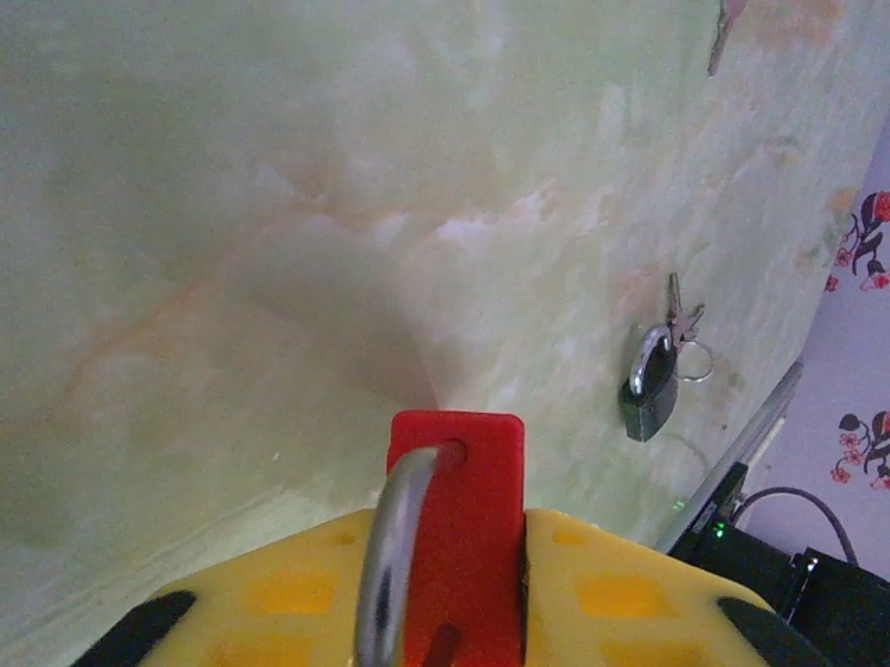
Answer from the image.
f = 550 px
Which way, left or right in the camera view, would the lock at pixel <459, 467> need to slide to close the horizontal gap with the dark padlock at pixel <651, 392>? Right
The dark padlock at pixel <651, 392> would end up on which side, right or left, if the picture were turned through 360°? Right
